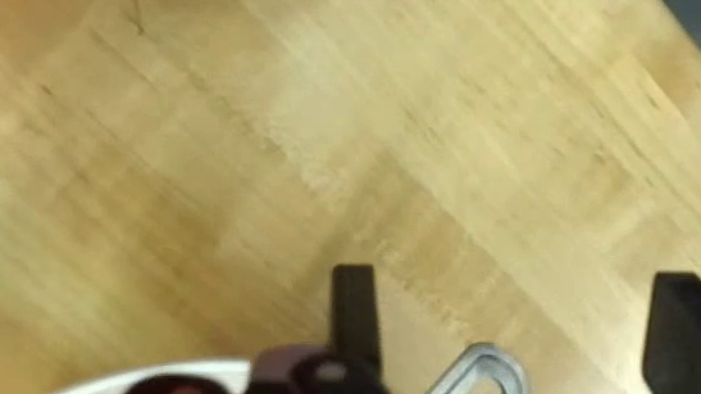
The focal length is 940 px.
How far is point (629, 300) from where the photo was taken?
1.018 ft

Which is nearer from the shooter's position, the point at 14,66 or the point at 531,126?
the point at 14,66

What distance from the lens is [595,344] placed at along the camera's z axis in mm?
308

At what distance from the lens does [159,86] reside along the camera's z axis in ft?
0.852

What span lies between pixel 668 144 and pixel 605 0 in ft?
0.170

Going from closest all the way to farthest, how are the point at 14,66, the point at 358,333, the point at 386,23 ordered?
the point at 358,333
the point at 14,66
the point at 386,23

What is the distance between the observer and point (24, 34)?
248 mm

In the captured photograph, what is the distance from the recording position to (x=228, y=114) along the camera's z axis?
0.873ft

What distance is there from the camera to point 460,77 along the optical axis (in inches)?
11.23

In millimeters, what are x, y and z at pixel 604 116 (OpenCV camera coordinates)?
(81, -26, 301)

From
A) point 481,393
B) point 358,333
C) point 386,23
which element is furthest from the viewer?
point 481,393

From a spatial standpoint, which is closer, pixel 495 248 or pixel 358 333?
pixel 358 333

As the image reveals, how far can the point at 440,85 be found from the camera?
284mm

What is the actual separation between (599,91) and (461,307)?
8.1 centimetres

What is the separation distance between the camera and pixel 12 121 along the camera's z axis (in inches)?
9.82

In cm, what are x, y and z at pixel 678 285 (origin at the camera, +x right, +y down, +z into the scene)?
(5.5, 1.5, 15.7)

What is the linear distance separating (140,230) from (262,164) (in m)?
0.039

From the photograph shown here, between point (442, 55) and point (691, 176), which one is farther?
point (691, 176)

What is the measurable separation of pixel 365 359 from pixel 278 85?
14.9 cm

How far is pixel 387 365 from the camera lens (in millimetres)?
288

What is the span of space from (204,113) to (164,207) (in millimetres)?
28

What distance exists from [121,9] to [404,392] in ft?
0.460

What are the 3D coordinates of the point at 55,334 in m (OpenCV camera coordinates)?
(-0.081, 0.038, 0.258)
